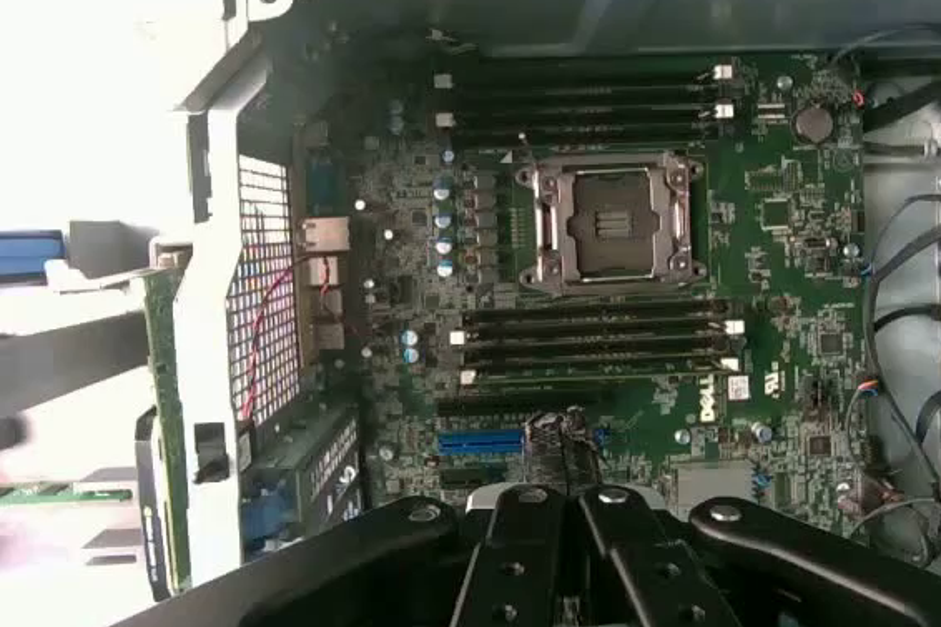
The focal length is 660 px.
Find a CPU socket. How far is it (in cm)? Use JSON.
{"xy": [610, 210], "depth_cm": 35.8}
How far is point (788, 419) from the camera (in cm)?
36.8
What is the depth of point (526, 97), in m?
0.35
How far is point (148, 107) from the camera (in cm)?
36.8
